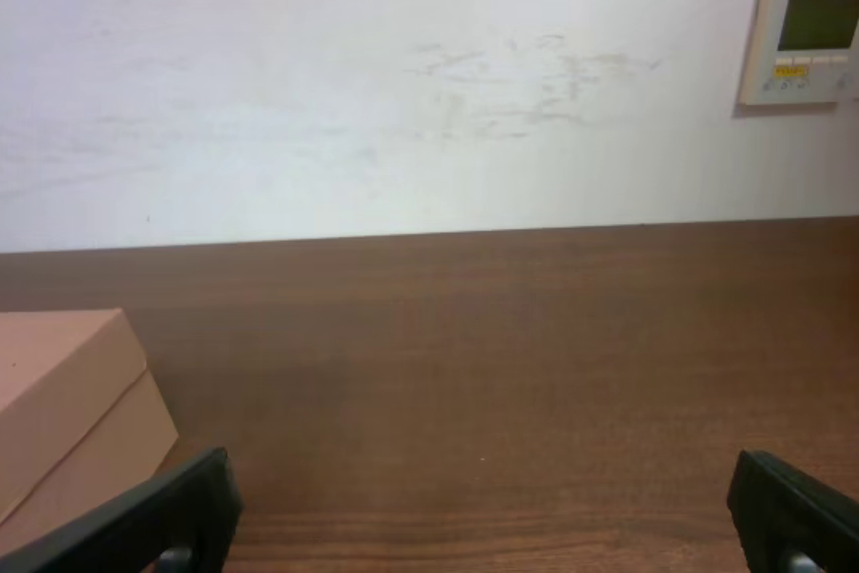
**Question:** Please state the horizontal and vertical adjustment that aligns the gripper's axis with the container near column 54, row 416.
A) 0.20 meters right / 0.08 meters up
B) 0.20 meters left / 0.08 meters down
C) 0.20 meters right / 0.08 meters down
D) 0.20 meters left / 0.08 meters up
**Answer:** B

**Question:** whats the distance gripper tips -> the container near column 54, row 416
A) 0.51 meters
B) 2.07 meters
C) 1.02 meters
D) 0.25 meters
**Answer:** D

